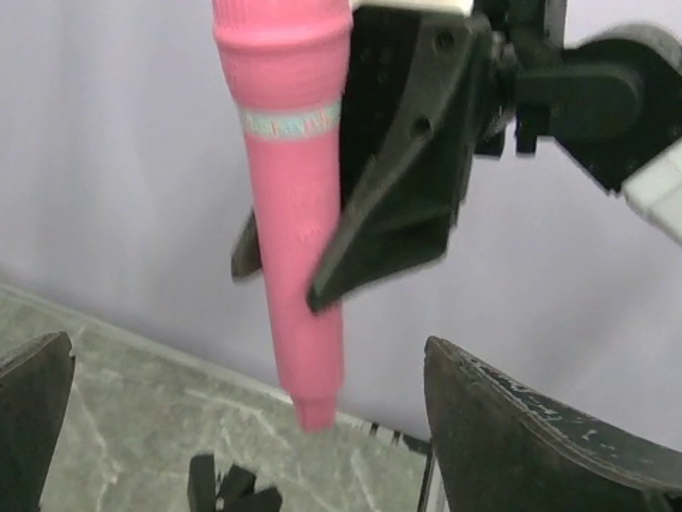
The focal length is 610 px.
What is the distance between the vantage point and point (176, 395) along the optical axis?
74.2 centimetres

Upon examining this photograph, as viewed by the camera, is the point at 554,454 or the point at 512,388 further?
the point at 512,388

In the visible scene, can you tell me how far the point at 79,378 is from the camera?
2.374 ft

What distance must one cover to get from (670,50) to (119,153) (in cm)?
60.7

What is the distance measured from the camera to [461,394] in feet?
0.40

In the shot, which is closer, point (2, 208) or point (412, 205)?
point (412, 205)

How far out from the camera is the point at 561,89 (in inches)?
11.42

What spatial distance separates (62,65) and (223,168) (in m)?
0.23

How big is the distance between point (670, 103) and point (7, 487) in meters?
0.29

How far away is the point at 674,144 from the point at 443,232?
0.11 metres

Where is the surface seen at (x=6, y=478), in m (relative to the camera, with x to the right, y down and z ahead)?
(-0.062, 0.042, 0.105)

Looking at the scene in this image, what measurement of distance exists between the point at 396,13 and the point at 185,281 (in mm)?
607

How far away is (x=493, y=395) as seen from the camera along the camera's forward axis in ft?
0.35

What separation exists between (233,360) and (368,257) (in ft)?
2.08

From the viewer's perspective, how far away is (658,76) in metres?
0.28

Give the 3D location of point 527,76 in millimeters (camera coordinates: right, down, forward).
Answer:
(85, -82, 295)

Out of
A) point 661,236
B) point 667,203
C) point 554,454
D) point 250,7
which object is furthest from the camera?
point 661,236

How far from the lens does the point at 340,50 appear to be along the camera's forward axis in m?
0.20

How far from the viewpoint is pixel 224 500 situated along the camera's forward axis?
0.29 meters

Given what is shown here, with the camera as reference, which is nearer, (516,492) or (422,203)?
(516,492)

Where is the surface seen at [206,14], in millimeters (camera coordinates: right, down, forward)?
(-141, -250, 627)

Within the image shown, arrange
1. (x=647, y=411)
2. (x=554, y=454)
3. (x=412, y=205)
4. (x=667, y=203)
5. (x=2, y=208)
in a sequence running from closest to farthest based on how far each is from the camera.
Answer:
(x=554, y=454), (x=412, y=205), (x=667, y=203), (x=647, y=411), (x=2, y=208)

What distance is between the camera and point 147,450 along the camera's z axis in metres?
0.66
